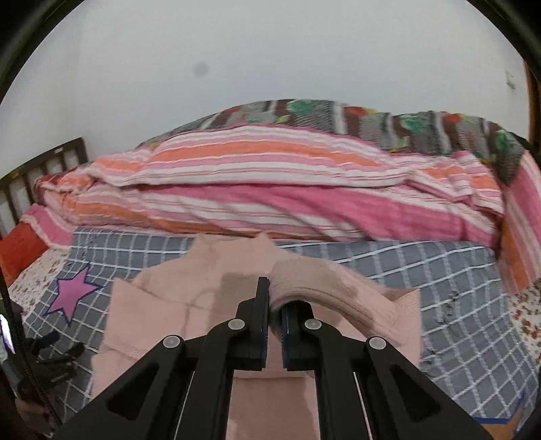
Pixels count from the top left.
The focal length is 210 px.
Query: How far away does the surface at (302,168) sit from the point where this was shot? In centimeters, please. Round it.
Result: 33 cm
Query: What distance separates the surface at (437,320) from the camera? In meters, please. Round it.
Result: 0.22 m
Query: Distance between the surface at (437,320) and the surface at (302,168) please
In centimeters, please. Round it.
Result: 33 cm
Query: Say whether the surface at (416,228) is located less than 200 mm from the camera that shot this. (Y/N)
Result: N
